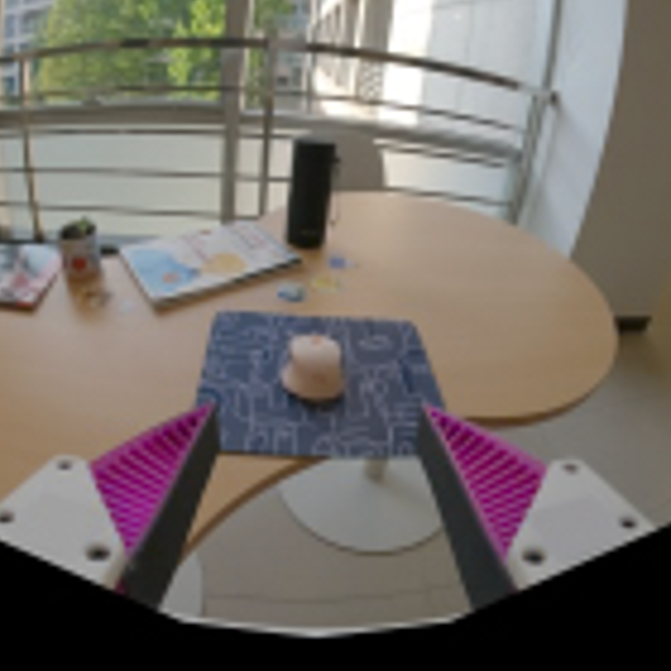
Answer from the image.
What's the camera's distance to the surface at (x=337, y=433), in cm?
About 47.0 cm from the camera.
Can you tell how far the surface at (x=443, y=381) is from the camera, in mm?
About 563 mm.
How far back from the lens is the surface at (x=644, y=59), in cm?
113.3 cm from the camera.
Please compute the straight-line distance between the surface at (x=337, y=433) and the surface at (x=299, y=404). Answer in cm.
Somewhere around 6.0 cm.
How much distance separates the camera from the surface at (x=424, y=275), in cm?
78.7 cm.
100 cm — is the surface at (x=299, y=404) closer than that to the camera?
Yes.
